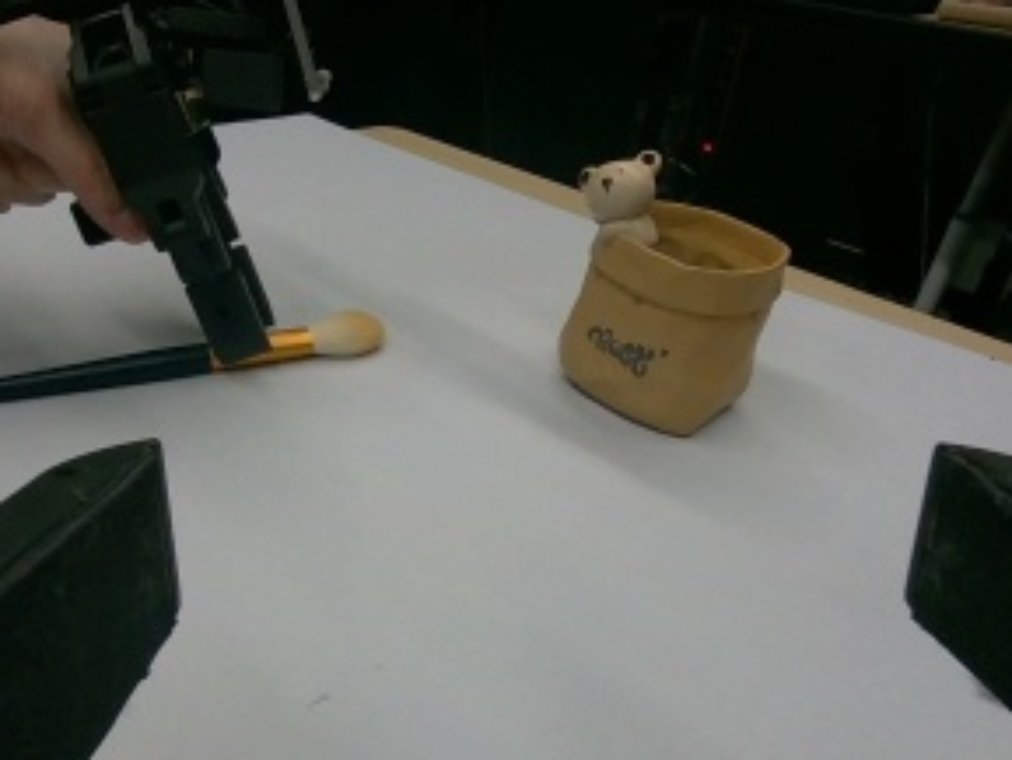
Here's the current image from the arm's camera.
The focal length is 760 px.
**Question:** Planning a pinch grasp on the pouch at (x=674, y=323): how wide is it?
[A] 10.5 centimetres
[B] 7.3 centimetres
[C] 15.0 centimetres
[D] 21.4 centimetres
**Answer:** B

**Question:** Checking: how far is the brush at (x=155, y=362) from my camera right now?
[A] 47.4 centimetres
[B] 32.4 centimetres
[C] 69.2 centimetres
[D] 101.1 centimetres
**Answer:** B

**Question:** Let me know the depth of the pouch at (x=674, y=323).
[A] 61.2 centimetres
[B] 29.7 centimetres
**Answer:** B

